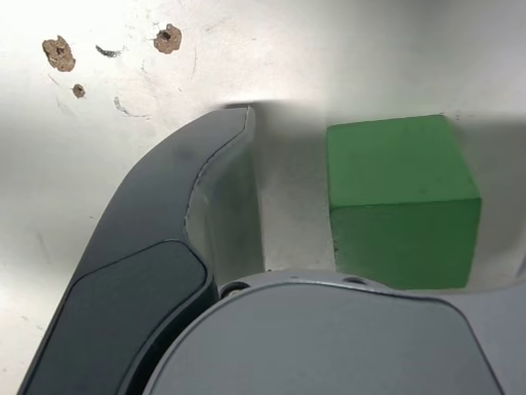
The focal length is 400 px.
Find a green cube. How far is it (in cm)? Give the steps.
Location: (404, 199)
Endpoints: (331, 208), (480, 199)
Span in pixels = sqrt((480 - 331)**2 + (208 - 199)**2) = 149 px
True span ~ 3.8 cm
Distance from the camera = focal length * true span / span in pixels = 400 * 3.8 / 149 = 10.2 cm
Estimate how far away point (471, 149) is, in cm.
14.0
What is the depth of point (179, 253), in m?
0.07
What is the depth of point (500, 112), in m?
0.13
